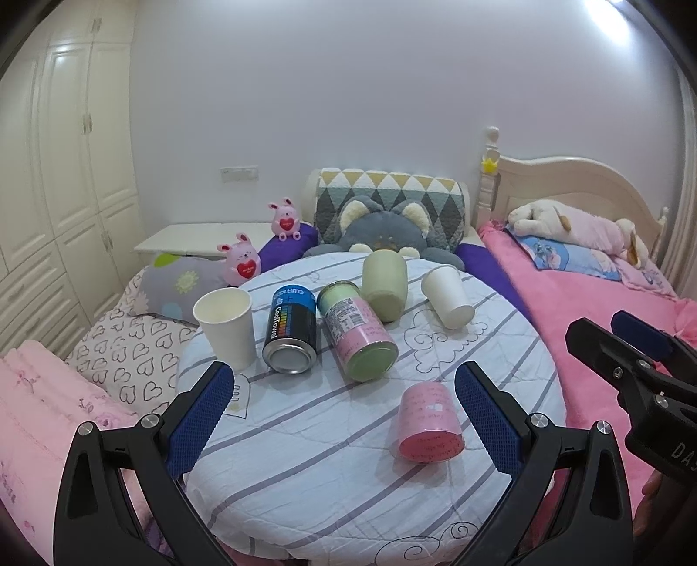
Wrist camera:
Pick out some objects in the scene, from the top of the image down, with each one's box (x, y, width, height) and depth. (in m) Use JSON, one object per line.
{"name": "gray plush toy", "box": [304, 196, 160, 75], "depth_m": 1.032}
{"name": "pink pig plush toy", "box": [268, 198, 33, 43], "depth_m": 1.004}
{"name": "blue pillow", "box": [258, 223, 60, 50], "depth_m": 0.926}
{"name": "pink pig plush toy", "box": [217, 233, 44, 54], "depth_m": 0.705}
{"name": "light green cup", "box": [361, 249, 47, 74], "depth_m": 0.392}
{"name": "gray floral pillow", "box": [129, 253, 98, 72], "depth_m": 1.019}
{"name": "white paper cup", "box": [421, 265, 54, 65], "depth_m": 0.395}
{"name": "pink and green can", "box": [317, 280, 82, 102], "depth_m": 0.283}
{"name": "black and blue can", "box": [262, 284, 55, 90], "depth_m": 0.290}
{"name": "white paper cup", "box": [193, 287, 64, 84], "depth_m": 0.317}
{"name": "pink paper cup", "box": [398, 382, 67, 81], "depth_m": 0.194}

